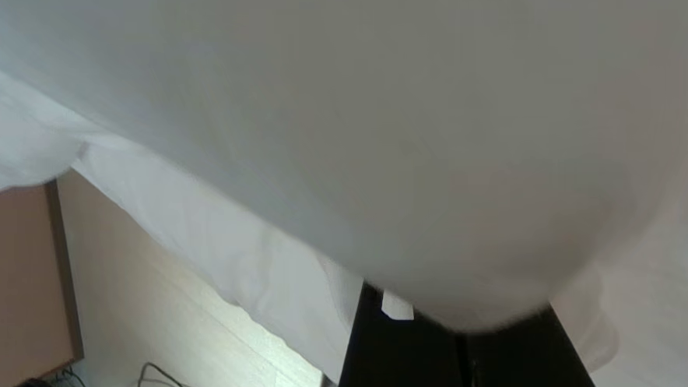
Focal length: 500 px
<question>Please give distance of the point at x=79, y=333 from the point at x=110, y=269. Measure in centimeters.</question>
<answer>55.4</answer>
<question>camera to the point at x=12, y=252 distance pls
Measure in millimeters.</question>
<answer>2023</answer>
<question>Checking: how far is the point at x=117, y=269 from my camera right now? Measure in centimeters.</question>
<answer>192.5</answer>
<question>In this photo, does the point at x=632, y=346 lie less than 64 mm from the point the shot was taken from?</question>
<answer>Nope</answer>
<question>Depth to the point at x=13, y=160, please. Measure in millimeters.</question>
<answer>338</answer>
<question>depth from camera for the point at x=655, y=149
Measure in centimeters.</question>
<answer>12.9</answer>
